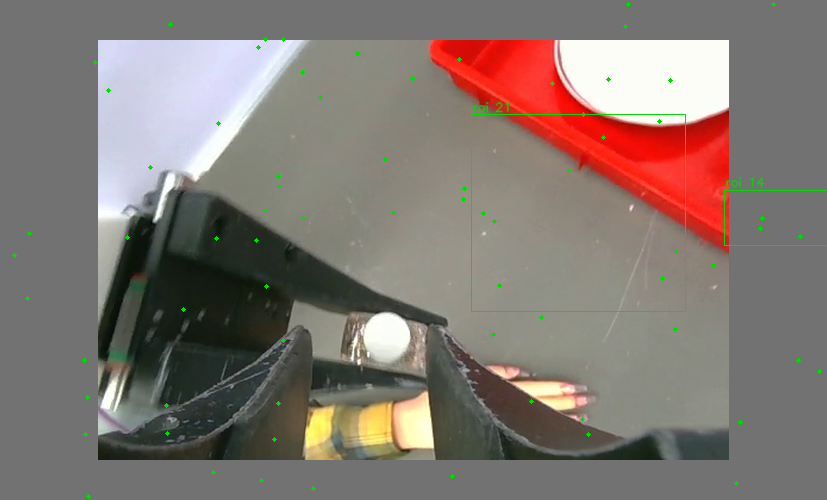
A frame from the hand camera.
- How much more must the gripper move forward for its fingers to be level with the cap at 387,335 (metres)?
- 0.015 m
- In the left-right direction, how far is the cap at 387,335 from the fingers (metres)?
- 0.006 m right
